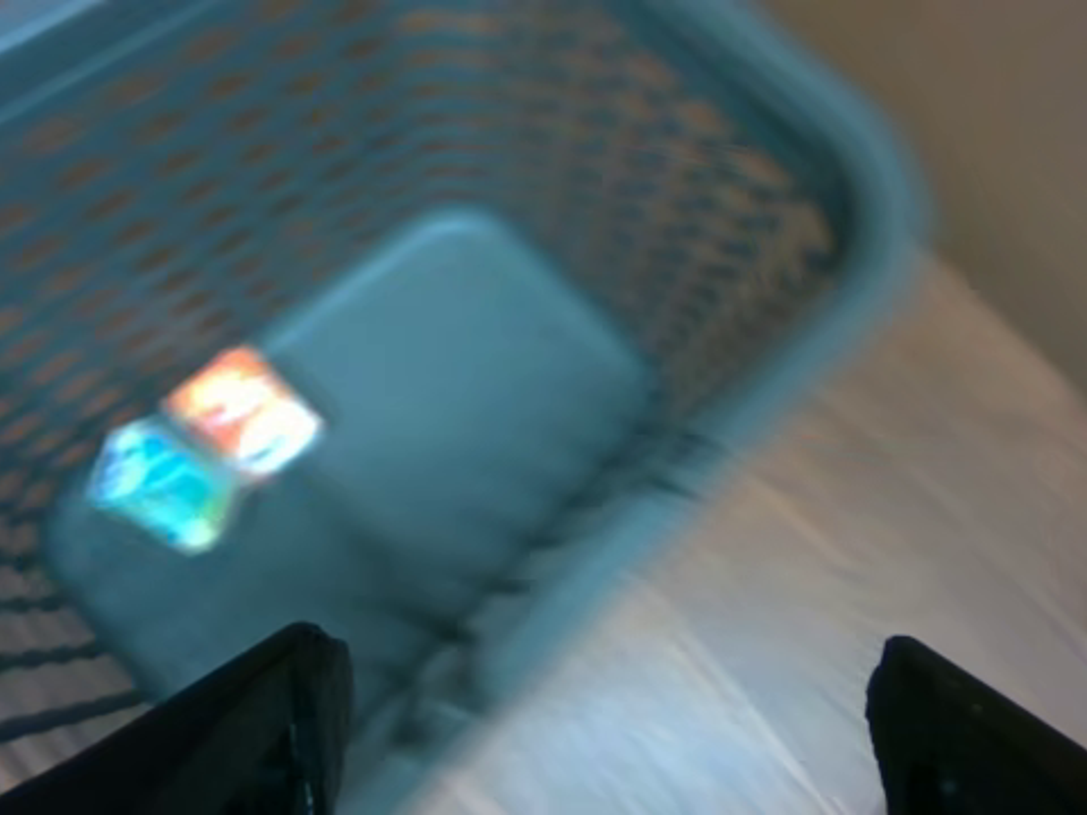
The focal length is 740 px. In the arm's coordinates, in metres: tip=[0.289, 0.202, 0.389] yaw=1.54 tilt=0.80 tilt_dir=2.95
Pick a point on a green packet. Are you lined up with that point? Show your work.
Green packet: at (157, 485)
Where the gripper would land if lowered vertically: (527, 664)
Gap right in the picture ≈ -0.200 m
Gap up in the picture ≈ 0.092 m
Picture right, in the arm's axes = (cos(yaw), sin(yaw)) = (cos(1.54), sin(1.54)) = (0.031, 1.000)
Picture up, in the arm's axes = (-sin(yaw), cos(yaw)) = (-1.000, 0.031)
Move = gap right × picture right + gap up × picture up = -0.200 × (0.031, 1.000) + 0.092 × (-1.000, 0.031) = (-0.098, -0.197) m
Goal = tip + move = (0.289, 0.202) + (-0.098, -0.197) = (0.191, 0.005) m
Length of the move = √((-0.098)² + (-0.197)²) = 0.220 m
Lined up (within 0.02 m)? 0.220 ≥ 0.02, so no
